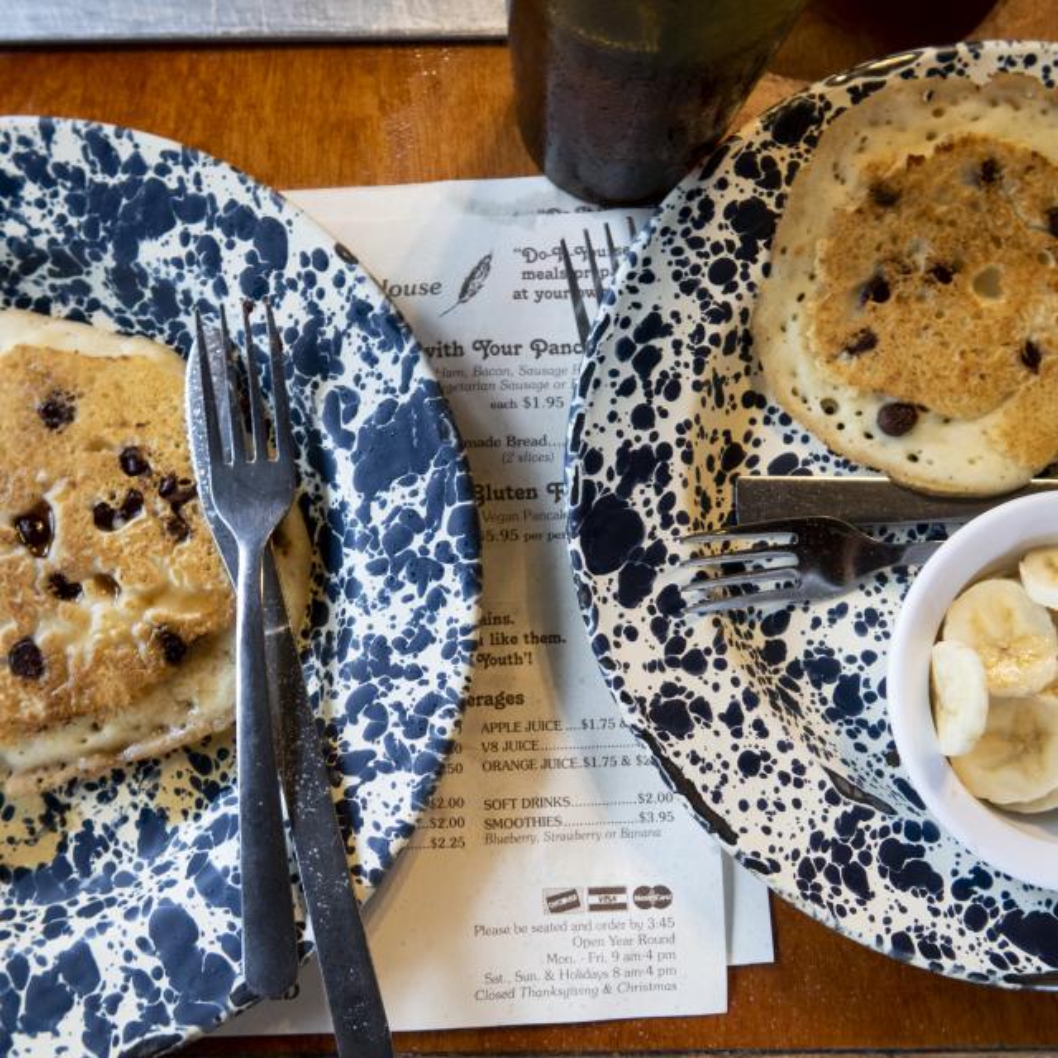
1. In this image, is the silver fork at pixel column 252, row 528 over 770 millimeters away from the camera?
no
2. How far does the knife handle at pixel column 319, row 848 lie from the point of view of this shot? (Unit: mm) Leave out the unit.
430
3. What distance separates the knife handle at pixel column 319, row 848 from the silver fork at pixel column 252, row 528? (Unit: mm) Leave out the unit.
91
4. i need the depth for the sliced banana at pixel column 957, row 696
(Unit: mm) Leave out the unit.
417
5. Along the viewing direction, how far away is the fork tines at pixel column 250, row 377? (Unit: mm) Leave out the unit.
452
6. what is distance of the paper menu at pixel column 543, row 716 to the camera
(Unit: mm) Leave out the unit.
473
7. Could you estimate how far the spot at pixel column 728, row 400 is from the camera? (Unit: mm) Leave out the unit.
469
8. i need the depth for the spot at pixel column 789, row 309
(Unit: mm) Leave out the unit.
462
